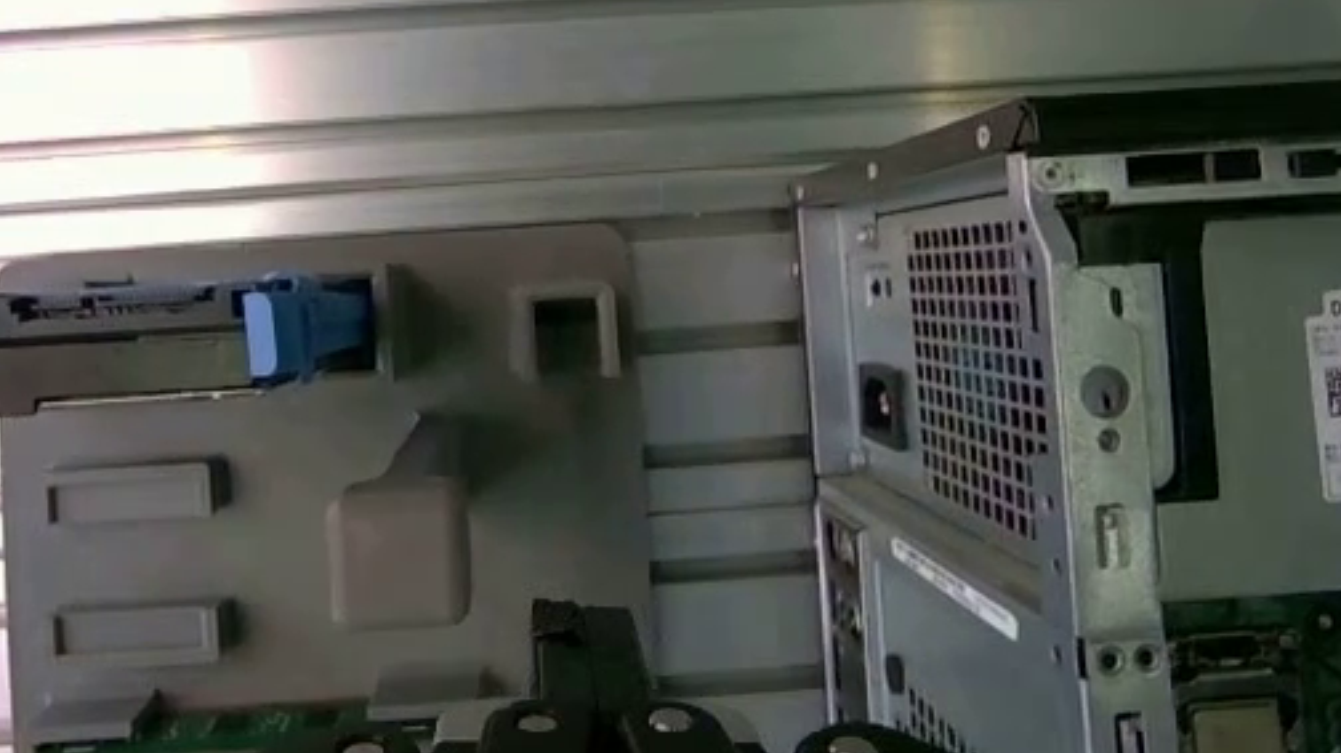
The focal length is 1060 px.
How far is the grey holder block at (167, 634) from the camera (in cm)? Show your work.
Real size ≈ 6.0 cm
Endpoints: (51, 640), (232, 631)
Size in pixels = sqrt((232 - 51)^2 + (640 - 631)^2) = 181 px
Depth = focal length * real size / size in pixels = 1060 * 6.0 / 181 = 35.1 cm
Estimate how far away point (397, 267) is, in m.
0.362
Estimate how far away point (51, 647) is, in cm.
34.1
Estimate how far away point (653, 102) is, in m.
0.371
